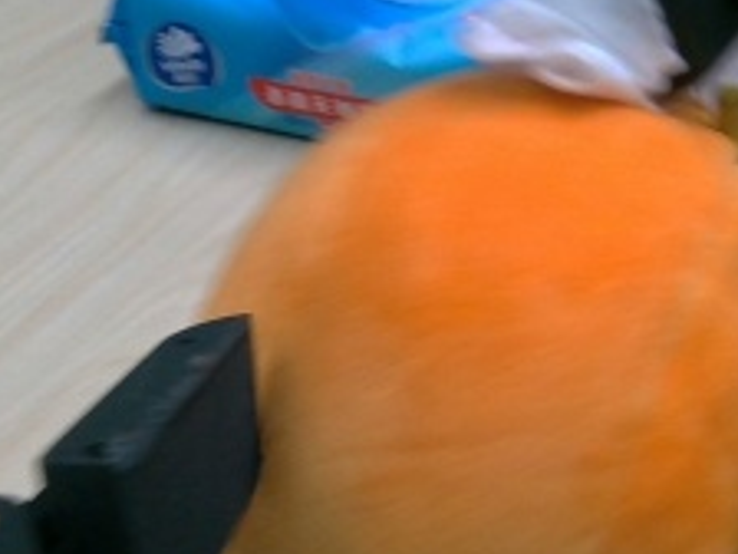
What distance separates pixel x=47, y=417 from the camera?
Depth: 8.3 inches.
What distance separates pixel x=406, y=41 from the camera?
Depth: 10.6 inches.
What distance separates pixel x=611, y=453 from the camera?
Depth: 3.4 inches.
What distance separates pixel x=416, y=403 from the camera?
Depth: 3.3 inches.
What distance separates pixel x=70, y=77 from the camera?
Depth: 14.2 inches.
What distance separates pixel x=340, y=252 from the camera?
Depth: 4.0 inches.
